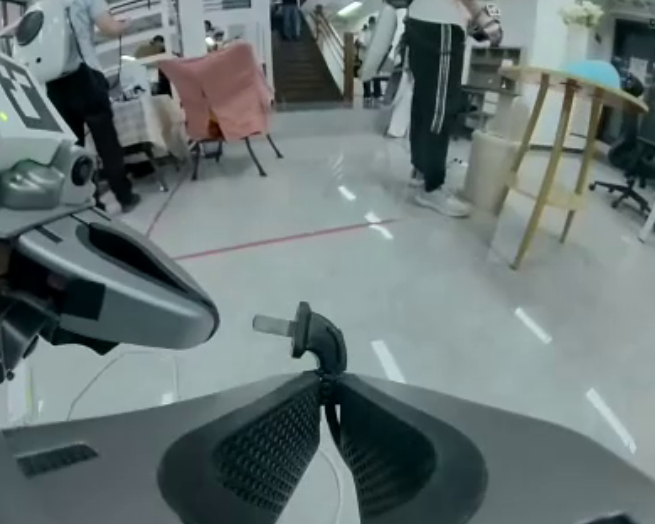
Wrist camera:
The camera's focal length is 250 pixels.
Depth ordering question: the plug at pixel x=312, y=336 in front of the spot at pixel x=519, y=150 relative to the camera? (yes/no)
yes
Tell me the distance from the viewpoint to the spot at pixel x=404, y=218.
That's 121.6 centimeters.
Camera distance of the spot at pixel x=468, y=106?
The spot at pixel x=468, y=106 sits about 271.2 centimeters away.
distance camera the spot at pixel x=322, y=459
It's roughly 45.6 centimeters from the lens.
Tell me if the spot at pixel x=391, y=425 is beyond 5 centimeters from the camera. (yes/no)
yes
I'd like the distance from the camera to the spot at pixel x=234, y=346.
About 67.0 centimeters.
